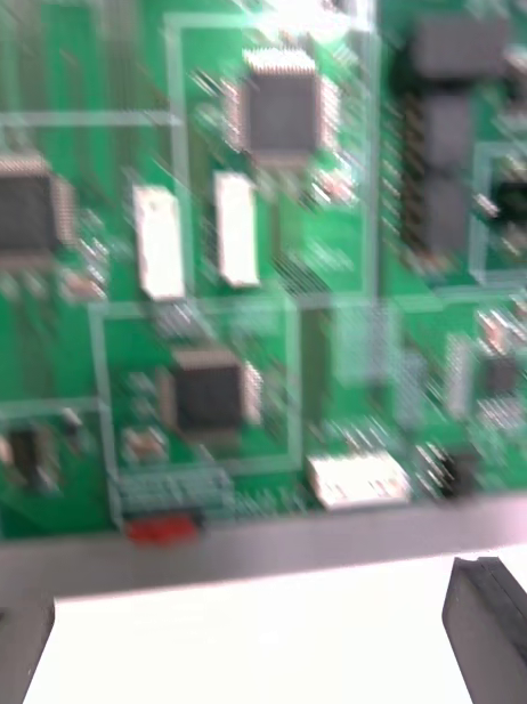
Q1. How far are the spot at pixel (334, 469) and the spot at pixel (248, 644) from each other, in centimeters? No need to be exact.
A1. ~21 centimeters

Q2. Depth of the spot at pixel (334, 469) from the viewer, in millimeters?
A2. That's 66 millimeters.

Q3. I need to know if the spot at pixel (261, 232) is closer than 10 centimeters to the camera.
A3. Yes.

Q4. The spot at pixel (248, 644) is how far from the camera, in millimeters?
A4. Around 224 millimeters.

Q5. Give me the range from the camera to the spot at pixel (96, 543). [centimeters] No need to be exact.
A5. 6 centimeters from the camera.

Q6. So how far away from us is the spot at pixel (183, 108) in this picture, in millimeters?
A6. Maybe 56 millimeters.

